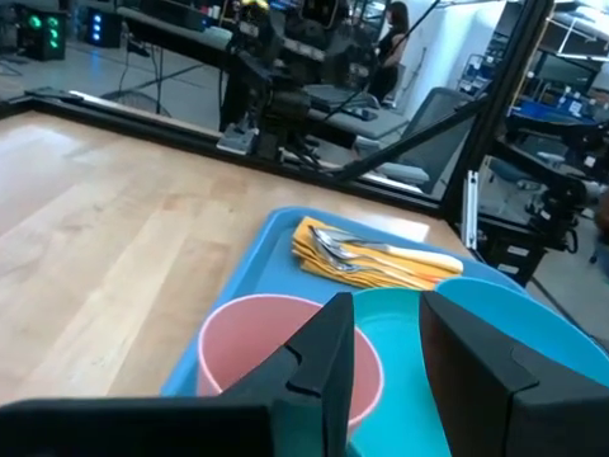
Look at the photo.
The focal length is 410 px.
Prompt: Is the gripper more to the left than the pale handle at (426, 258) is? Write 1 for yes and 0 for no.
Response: 1

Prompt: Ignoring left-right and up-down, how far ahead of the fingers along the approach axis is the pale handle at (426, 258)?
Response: Something like 0.382 m.

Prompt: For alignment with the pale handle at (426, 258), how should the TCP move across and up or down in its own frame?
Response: It's 0.092 m right and 0.152 m down.

